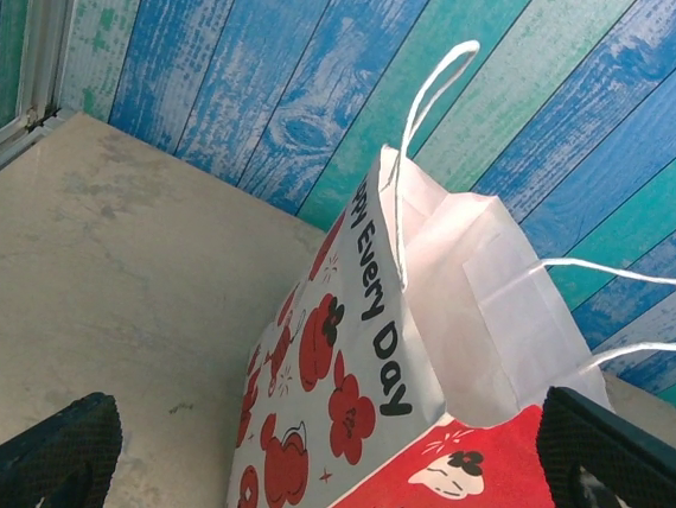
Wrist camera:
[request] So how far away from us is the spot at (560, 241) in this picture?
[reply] 69.1 centimetres.
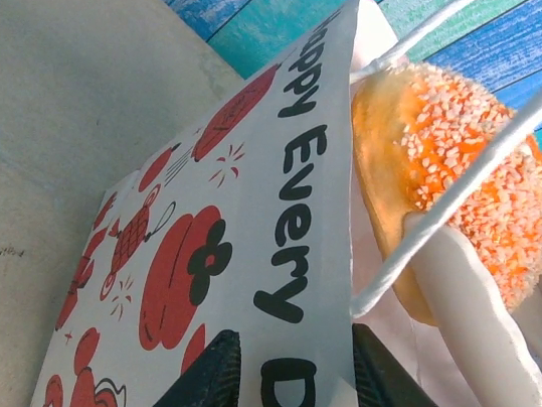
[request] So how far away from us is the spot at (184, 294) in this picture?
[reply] 14.2 centimetres.
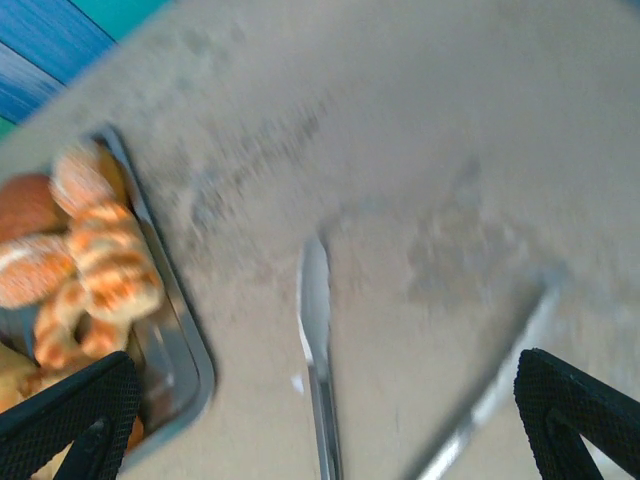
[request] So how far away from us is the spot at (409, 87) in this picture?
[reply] 32.5 centimetres.
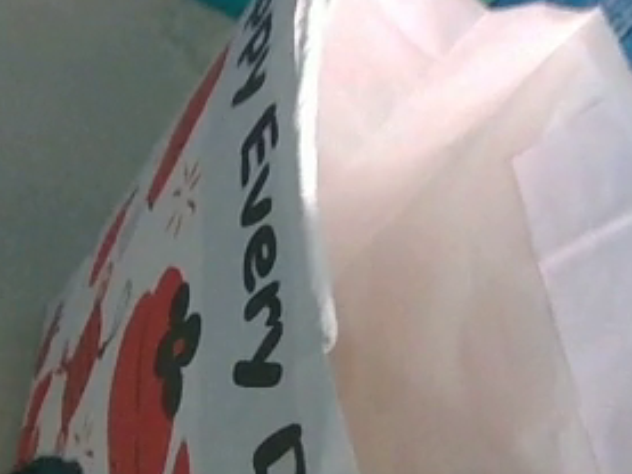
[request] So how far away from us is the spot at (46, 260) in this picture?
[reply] 43.5 centimetres.
